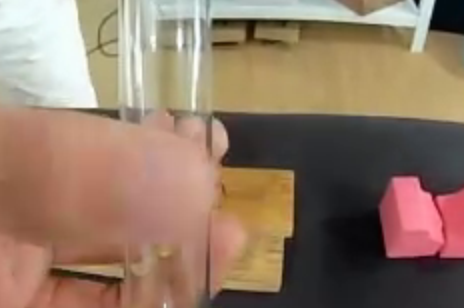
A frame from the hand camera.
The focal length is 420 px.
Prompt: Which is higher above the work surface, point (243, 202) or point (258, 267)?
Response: point (243, 202)

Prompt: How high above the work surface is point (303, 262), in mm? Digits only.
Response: 0

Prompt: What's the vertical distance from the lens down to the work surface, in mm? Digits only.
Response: 261

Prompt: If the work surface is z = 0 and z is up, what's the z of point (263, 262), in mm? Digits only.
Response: 15

